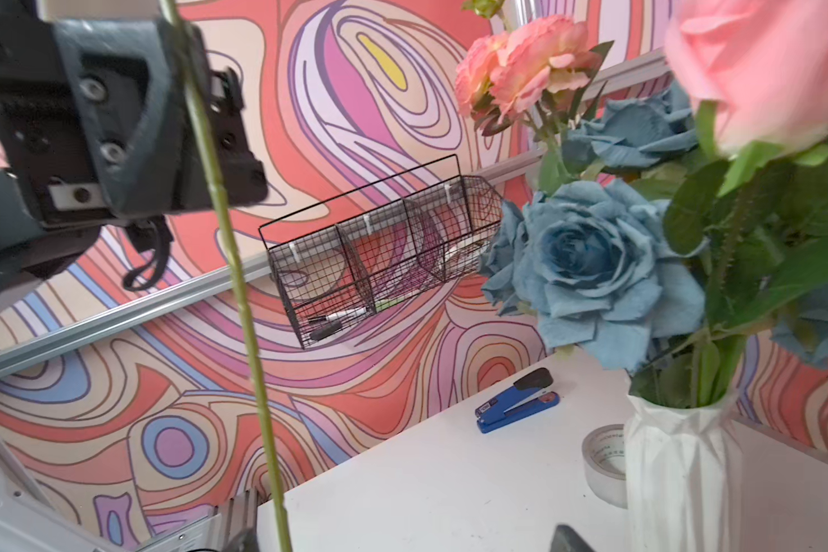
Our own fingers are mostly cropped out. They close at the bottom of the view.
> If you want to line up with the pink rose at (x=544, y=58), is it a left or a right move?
right
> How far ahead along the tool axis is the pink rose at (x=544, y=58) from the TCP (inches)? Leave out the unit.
10.3
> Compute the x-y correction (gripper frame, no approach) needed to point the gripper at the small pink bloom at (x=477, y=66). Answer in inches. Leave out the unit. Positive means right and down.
(2.2, -5.2)
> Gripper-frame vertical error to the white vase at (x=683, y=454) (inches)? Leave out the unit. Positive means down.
4.3
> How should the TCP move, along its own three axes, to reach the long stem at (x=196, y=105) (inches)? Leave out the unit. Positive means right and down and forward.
(-2.9, -3.7, 3.3)
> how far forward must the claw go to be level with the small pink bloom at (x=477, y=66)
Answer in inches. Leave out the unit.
12.2
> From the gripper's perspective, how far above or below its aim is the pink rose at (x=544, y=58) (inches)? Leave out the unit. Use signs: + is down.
-5.1
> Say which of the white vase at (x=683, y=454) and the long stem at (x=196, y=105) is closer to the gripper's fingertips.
long stem
